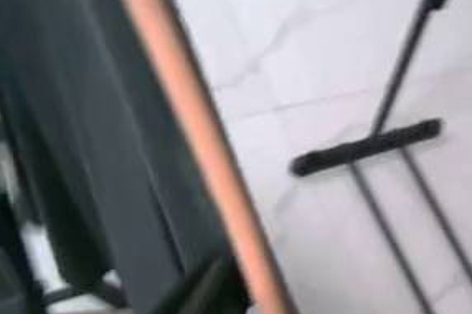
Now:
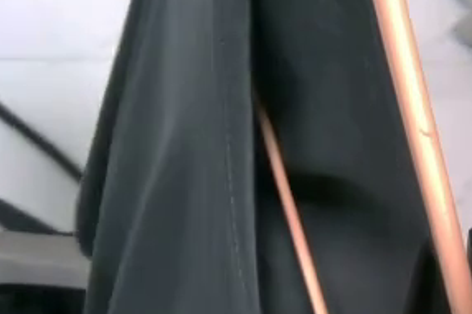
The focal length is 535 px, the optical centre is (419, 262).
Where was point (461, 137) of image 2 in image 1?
out of view
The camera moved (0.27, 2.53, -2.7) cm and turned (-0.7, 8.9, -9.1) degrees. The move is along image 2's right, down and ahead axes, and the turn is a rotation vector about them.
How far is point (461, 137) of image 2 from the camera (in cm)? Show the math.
Match in image 1: out of view, so can't triangulate
Depth ≈ 153.4 cm
